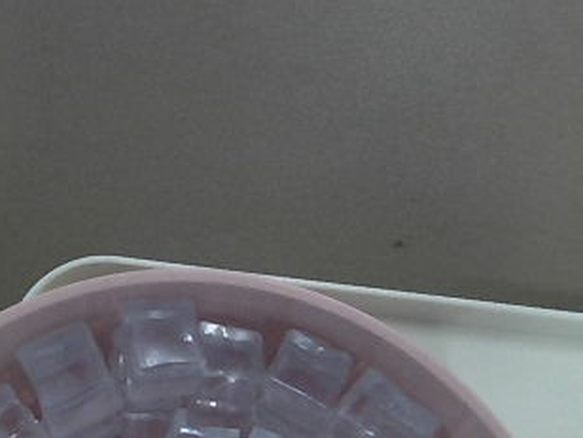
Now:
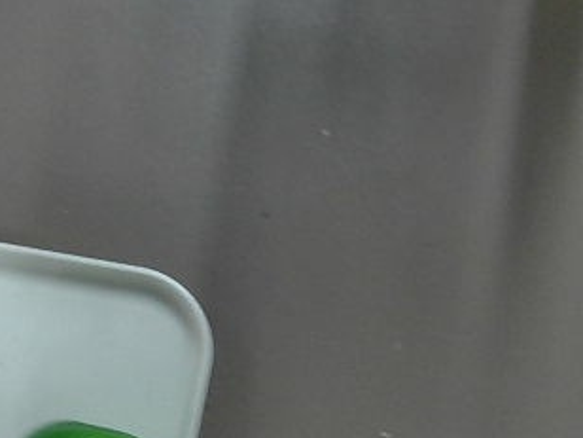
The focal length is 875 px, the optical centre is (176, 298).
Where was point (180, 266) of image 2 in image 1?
out of view
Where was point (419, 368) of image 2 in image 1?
out of view
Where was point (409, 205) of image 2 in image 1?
out of view
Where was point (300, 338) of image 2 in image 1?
out of view
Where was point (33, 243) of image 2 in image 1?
out of view
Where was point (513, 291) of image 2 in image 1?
out of view
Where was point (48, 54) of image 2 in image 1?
out of view
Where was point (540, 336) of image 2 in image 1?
out of view
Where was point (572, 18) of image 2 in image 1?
out of view
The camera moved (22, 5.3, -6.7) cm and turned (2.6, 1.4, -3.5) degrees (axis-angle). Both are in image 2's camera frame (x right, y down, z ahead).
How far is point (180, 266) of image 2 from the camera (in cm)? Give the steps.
In image 1: out of view, so can't triangulate
Estimated depth ≈ 37.5 cm
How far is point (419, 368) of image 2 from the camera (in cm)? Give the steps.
In image 1: out of view, so can't triangulate
Estimated depth ≈ 36.5 cm
